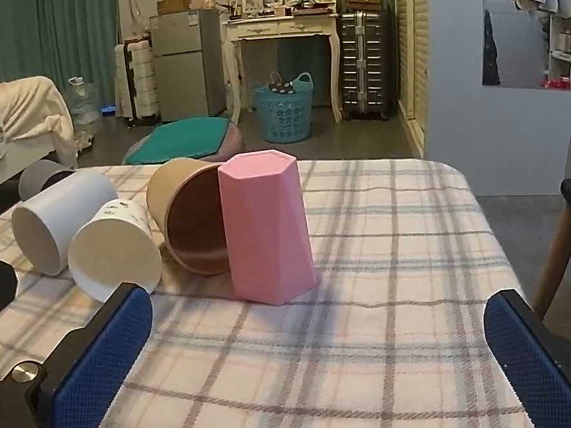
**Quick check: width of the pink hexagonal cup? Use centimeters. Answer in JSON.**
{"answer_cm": 5.5}

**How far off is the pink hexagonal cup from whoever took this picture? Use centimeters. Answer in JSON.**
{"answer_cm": 24.5}

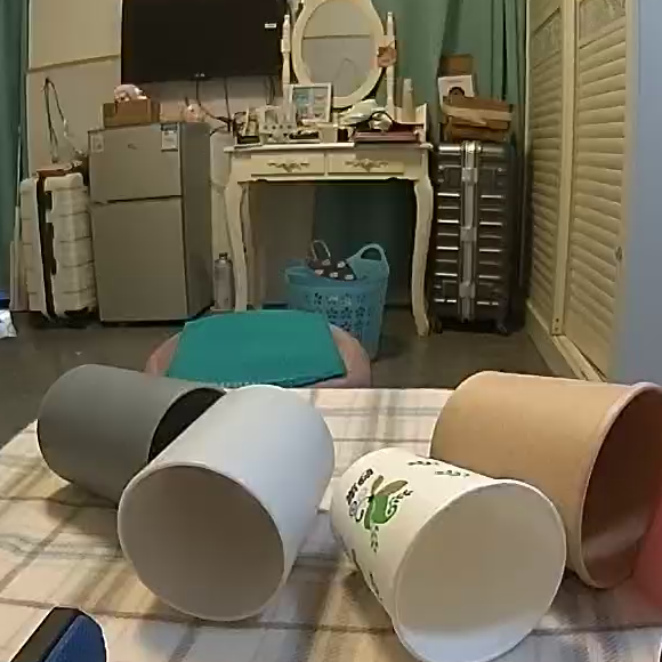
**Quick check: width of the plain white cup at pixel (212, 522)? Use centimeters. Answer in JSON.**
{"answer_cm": 6.4}

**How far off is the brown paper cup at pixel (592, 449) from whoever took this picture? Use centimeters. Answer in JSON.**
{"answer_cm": 25.3}

